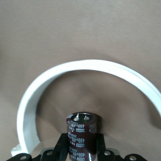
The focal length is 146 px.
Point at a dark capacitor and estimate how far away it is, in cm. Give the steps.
Position in the image: (81, 136)
Edge pixels: (68, 138), (96, 138)
Size in the image = 96 - 68 = 28 px
True size: about 2.7 cm
Depth = focal length * true size / size in the image = 146 * 2.7 / 28 = 14.1 cm
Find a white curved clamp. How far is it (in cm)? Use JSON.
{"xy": [97, 69], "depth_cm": 12.1}
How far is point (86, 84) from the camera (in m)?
0.149
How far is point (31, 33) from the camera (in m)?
0.150
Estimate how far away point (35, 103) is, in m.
0.166
